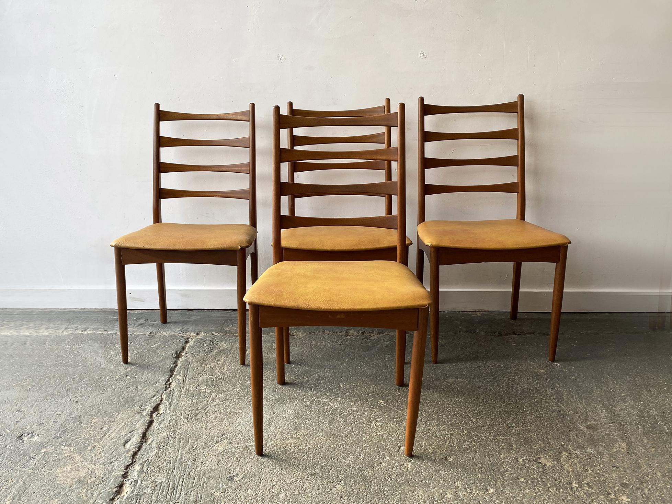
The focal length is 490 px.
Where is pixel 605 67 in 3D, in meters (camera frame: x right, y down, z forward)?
(1.21, -0.83, 2.21)

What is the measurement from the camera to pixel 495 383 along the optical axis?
5.52 ft

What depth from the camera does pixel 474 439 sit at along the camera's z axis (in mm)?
1355

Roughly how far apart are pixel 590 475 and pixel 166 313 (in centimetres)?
182

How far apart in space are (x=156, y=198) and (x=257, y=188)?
1.54 ft

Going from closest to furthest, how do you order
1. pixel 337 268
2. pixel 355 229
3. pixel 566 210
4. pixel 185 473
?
pixel 185 473 < pixel 337 268 < pixel 355 229 < pixel 566 210

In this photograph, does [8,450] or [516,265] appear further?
[516,265]

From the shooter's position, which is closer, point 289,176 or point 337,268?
point 337,268

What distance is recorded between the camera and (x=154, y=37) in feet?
7.39

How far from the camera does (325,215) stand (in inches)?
94.7

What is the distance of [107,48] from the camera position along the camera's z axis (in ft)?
7.43

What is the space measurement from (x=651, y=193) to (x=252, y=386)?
2.09 metres

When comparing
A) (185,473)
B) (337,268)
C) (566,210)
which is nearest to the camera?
(185,473)

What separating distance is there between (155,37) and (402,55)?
113 cm

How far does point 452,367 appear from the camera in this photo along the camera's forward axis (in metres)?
1.81

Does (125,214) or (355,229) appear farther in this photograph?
(125,214)

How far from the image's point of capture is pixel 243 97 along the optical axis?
2.30m

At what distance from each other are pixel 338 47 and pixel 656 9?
1413 mm

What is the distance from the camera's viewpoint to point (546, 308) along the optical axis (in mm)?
2420

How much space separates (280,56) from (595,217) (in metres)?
1.67

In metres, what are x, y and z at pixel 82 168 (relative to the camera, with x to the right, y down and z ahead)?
(-1.23, -0.41, 2.38)

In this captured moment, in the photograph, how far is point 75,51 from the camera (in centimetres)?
227

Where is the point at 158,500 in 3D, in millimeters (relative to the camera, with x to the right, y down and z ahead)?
(-409, 571, 1126)
